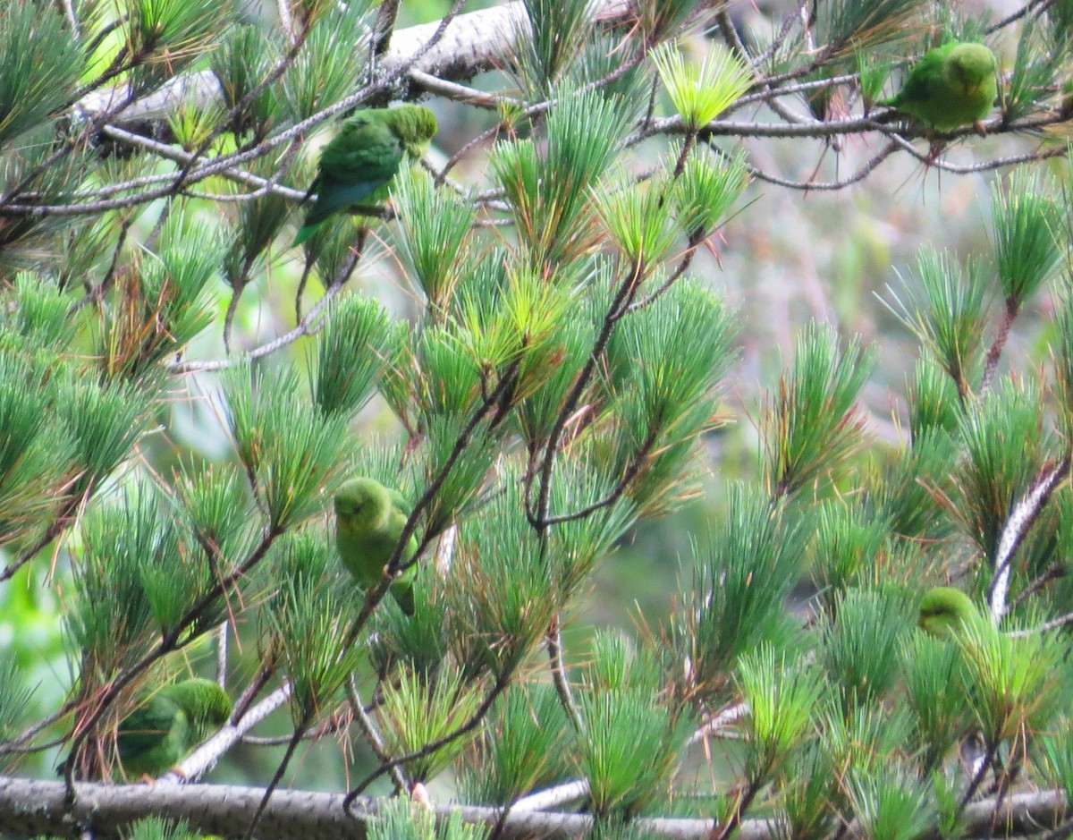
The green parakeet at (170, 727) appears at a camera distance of 1.45 m.
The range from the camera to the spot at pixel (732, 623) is 1.25 m.
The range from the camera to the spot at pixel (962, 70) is 1.50 m.
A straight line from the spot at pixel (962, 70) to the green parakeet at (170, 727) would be 0.84 m long.
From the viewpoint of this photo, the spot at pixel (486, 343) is 1.09 m away.
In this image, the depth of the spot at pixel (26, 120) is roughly 1.24 m.
